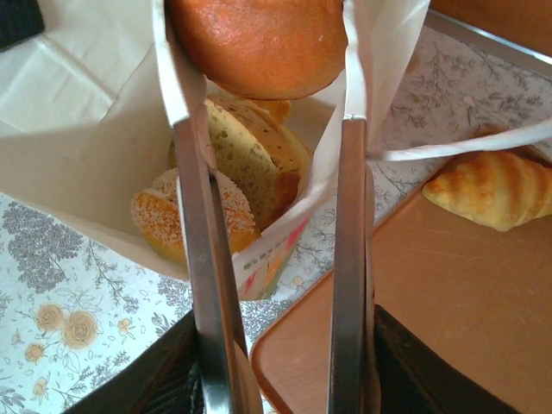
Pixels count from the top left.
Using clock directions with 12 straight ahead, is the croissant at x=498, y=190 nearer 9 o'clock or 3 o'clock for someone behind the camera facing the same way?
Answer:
3 o'clock
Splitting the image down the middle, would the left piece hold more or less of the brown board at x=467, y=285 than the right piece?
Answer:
less
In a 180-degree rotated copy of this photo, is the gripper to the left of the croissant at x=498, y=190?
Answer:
no
